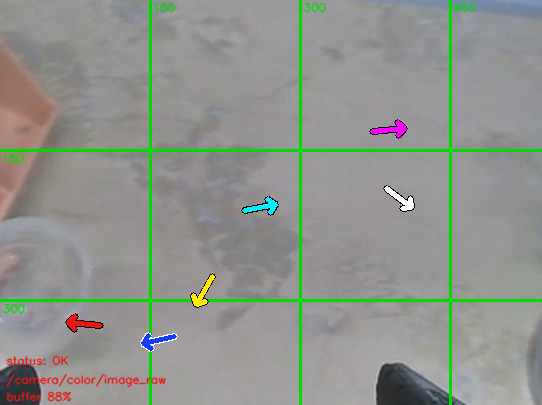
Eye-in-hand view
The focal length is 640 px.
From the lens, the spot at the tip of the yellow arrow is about 20.4 in away.
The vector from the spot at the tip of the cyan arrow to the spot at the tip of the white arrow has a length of 5.9 in.
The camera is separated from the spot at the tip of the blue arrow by 19.3 in.
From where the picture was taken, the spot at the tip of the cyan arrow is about 23.0 in away.
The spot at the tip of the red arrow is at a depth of 12.1 in.
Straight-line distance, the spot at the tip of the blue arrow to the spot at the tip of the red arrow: 7.5 in.
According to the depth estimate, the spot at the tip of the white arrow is 25.4 in from the camera.
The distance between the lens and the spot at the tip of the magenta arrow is 26.7 in.
